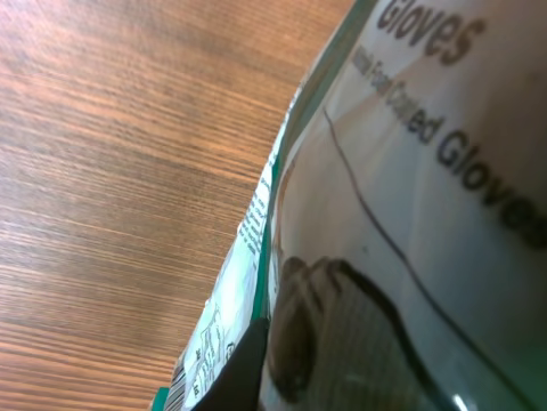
Range to point (x=6, y=254) (metres)? Leave out the unit.
0.193
How far does the camera sit from point (x=416, y=239) (metres)? Leave out the unit.
0.066
please estimate depth for point (x=343, y=180)
[metres] Leave out the unit.
0.090
Tell me the distance from the viewpoint to point (x=454, y=267). [metres] Leave out the unit.
0.060
Please report the distance between the lens and point (x=261, y=29). [metres] Leave out the unit.
0.164
Work out whether point (x=539, y=328) or point (x=107, y=260) is the more distant one.
point (x=107, y=260)
